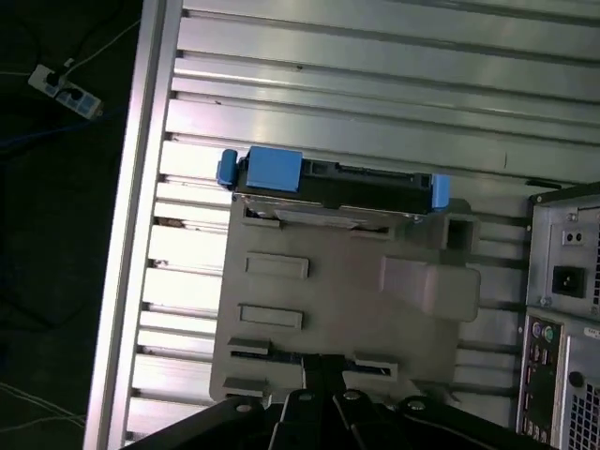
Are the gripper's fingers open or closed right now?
The gripper looks closed, with its fingers together at the bottom of the view.

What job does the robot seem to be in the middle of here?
It seems to be handling computer parts held in a grey fixture next to a PC case.

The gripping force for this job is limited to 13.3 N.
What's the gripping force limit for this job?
13.3 N

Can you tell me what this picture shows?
A view down onto a ribbed metal table with a grey fixture plate holding a black part with blue ends, a computer case at the right and a power strip on the dark floor at the left.

How distant is the power strip at (62, 89) from pixel (338, 342)? Measure in inches.
approximately 49.1 inches

